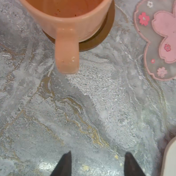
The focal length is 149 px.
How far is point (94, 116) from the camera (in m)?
0.22
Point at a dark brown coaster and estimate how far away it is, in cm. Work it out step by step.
Pixel: (100, 37)
Edges: (84, 51), (114, 11)
Span in the image = √((114 − 84)² + (51 − 11)²) = 50 px
Actual span ≈ 6.9 cm
Depth = focal length × actual span ÷ span in the image = 149 × 6.9 ÷ 50 = 20.6 cm
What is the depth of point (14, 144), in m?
0.21
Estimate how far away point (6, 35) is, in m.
0.21
